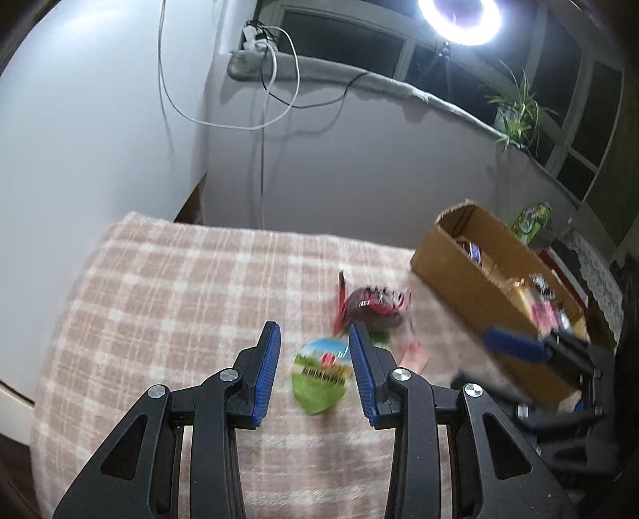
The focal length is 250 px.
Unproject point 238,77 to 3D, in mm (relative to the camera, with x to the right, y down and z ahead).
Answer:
(-169, -413, 405)

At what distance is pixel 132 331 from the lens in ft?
0.470

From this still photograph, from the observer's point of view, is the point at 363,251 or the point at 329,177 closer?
the point at 363,251

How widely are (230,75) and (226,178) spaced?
0.280 metres

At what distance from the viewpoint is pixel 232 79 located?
0.414 metres

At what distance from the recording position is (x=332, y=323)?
0.630ft

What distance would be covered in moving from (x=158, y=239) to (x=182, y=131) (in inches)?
11.46

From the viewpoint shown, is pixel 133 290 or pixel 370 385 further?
pixel 133 290

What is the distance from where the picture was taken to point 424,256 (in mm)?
238

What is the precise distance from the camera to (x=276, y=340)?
11.0cm

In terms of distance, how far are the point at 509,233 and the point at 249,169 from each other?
0.590 metres

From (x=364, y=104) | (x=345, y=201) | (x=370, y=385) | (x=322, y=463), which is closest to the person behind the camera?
(x=370, y=385)

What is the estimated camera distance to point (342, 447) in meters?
0.125

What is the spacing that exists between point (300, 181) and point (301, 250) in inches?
17.23

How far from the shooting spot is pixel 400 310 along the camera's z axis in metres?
0.177

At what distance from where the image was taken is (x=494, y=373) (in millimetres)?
181

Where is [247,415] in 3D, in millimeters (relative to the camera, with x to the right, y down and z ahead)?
(-21, 46, 64)

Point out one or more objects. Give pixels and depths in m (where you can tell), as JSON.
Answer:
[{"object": "checked cloth", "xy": [160, 303], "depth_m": 0.167}, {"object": "green round-topped snack packet", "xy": [321, 375], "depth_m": 0.146}, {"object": "plant", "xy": [515, 107]}]
